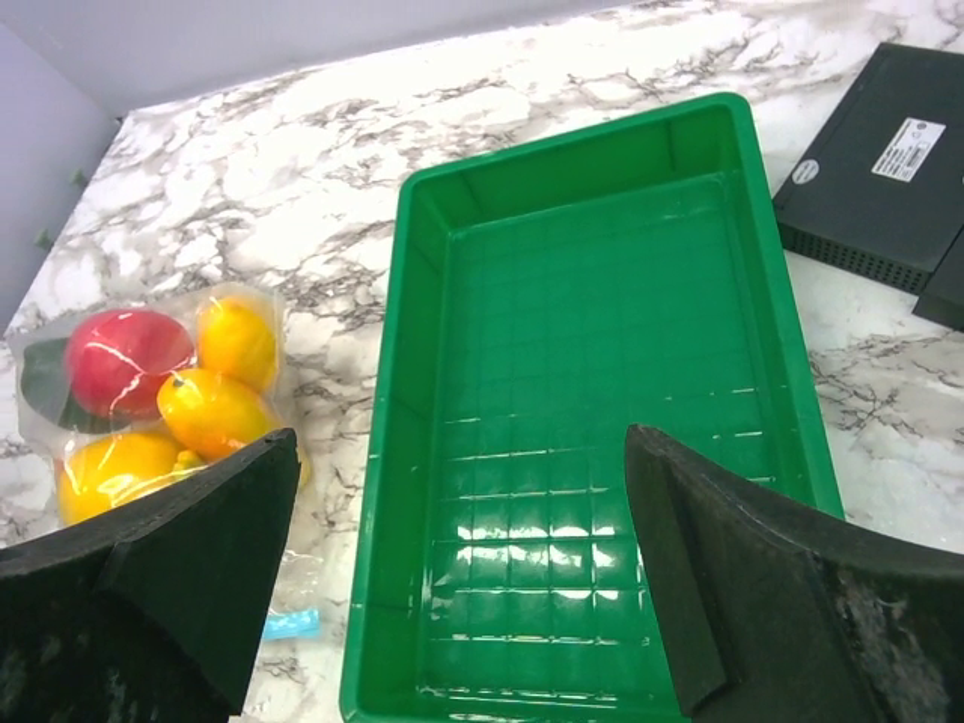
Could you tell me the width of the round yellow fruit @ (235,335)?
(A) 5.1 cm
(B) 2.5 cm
(A) 5.1 cm
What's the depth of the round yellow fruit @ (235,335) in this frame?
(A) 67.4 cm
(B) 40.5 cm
(B) 40.5 cm
